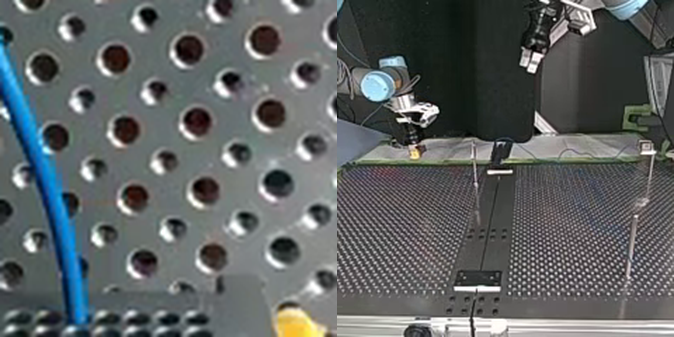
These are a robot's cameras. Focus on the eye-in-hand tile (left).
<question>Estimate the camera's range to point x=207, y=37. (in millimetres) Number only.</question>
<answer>264</answer>
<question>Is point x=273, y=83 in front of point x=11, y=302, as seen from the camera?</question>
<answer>No.</answer>
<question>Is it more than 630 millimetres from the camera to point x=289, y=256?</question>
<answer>No.</answer>
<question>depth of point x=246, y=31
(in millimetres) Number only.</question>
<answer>263</answer>
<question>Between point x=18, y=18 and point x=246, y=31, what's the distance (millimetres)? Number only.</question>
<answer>61</answer>
